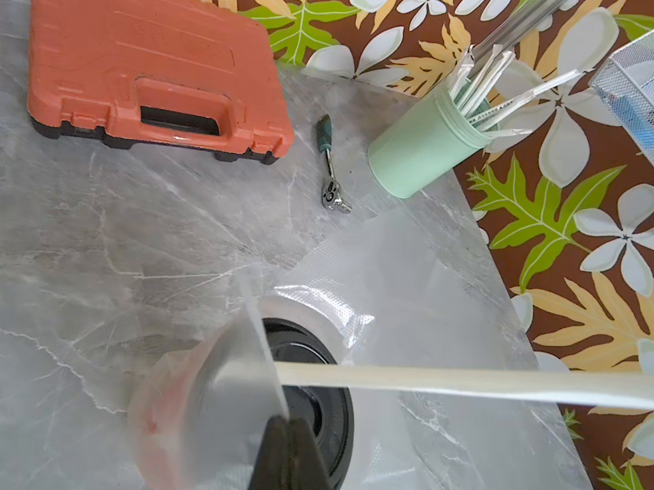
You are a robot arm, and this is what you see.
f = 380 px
* **forward gripper travel left to the orange toolbox near 149,65:** 34.9 cm
* **claw alignment to the orange toolbox near 149,65:** 13.6 cm to the left, 4.8 cm up
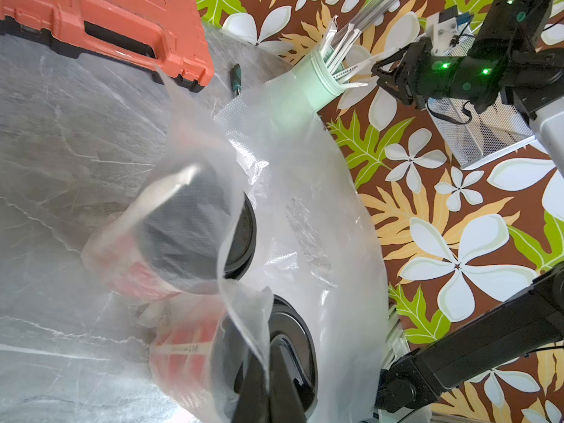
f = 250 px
* **forward gripper travel left to the orange toolbox near 149,34:** 35.9 cm
* **claw alignment to the orange toolbox near 149,34:** 16.2 cm to the left, 14.8 cm up
